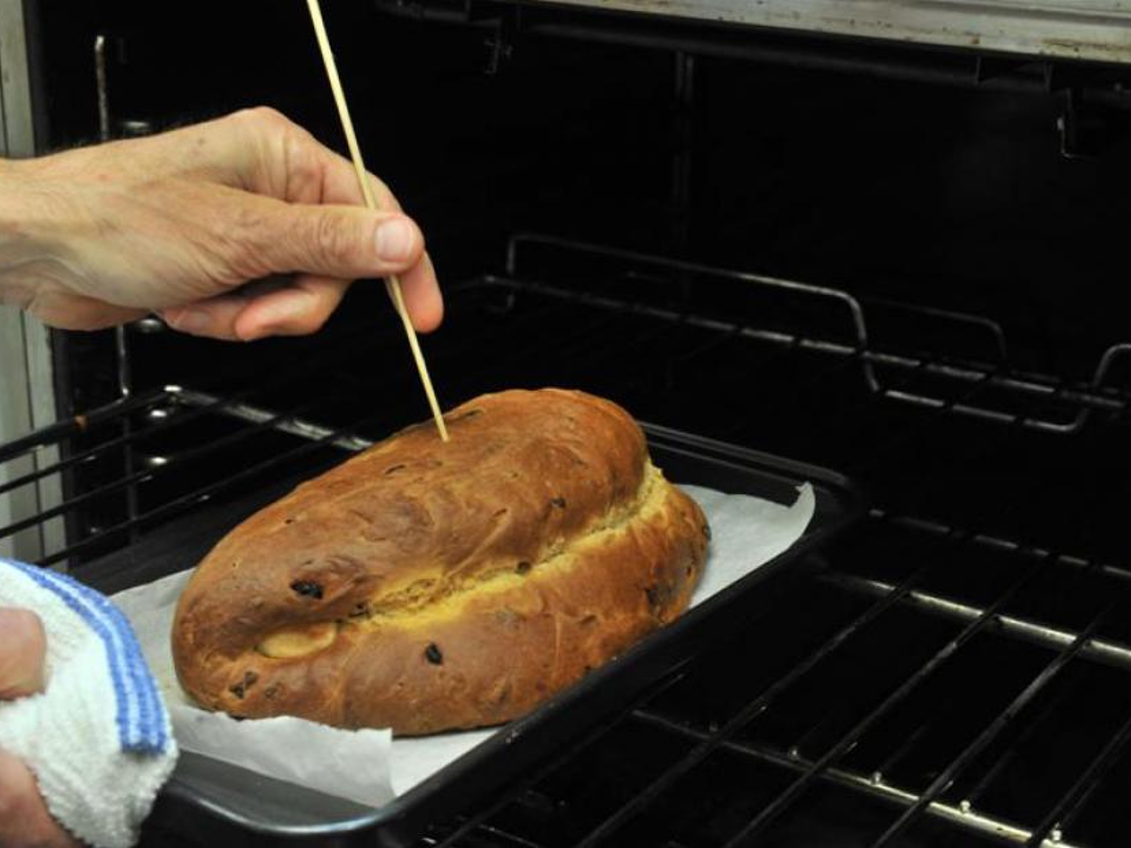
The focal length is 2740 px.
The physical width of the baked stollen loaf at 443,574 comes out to 0.131 m.
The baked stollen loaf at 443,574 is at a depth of 1.177 m.
